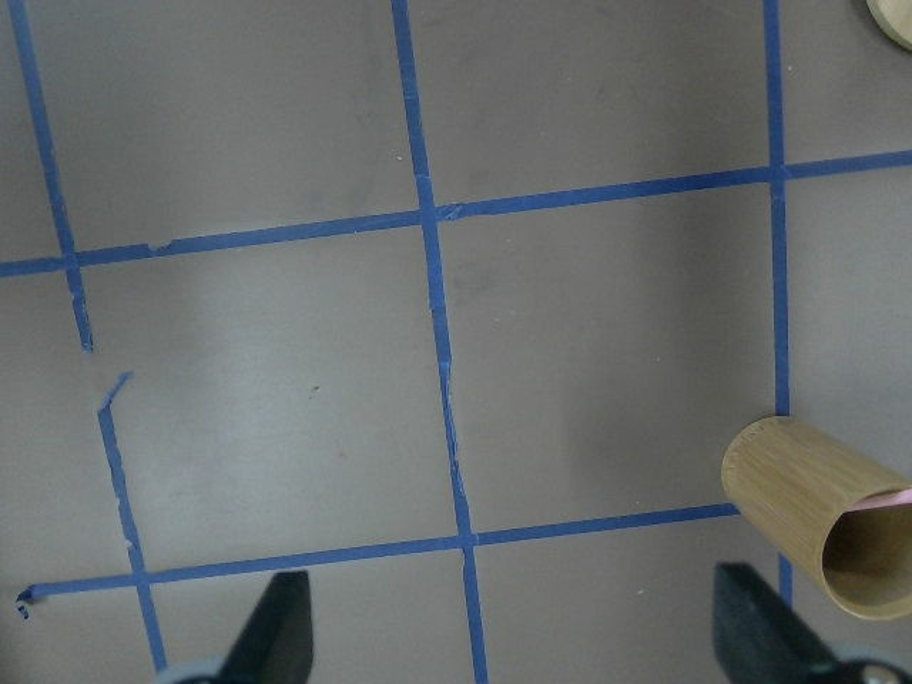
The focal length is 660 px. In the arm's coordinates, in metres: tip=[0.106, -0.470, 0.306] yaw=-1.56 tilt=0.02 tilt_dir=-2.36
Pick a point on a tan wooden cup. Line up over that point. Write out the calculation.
Tan wooden cup: pixel (795, 480)
Where the gripper would land: (470, 368)
Error right in the image ≈ 0.192 m
Error up in the image ≈ -0.060 m
Image right, in the arm's axes = (cos(yaw), sin(yaw)) = (cos(-1.56), sin(-1.56)) = (0.011, -1.000)
Image up, in the arm's axes = (-sin(yaw), cos(yaw)) = (1.000, 0.011)
Move = error right × image right + error up × image up = 0.192 × (0.011, -1.000) + (-0.060) × (1.000, 0.011) = (-0.058, -0.193) m
Target = tip + move = (0.106, -0.470) + (-0.058, -0.193) = (0.048, -0.663) m
Distance to move = √((-0.058)² + (-0.193)²) = 0.202 m
Lined up before moving (within 0.02 m)? 0.202 ≥ 0.02, so no
